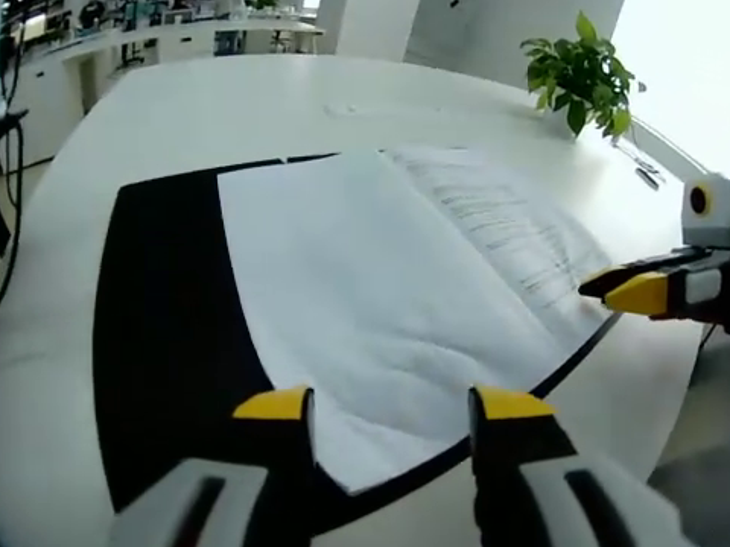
Range to pixel (158, 418), in centimeters? Leave out the unit.
Answer:
13
Out of pixel (256, 389) and pixel (593, 309), which one is the farther away?
Answer:
pixel (593, 309)
Tell me if pixel (428, 63) is farther away than pixel (315, 383).
Answer:
yes
What is the direct line distance between pixel (315, 383) and pixel (158, 418), in centimeters? Leave out the unit.
Answer:
9
Depth order question: does pixel (583, 157) come after pixel (425, 365) going away from the camera?
Answer:
yes
